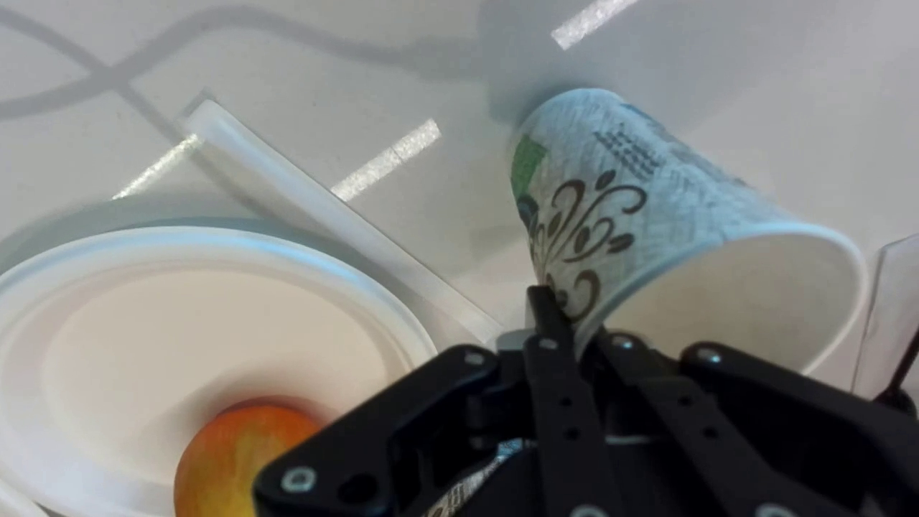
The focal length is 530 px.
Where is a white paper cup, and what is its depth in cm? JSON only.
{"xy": [675, 261], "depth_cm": 11.9}
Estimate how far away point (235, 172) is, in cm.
21.1
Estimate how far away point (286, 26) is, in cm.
18.5
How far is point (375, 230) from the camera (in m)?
0.238
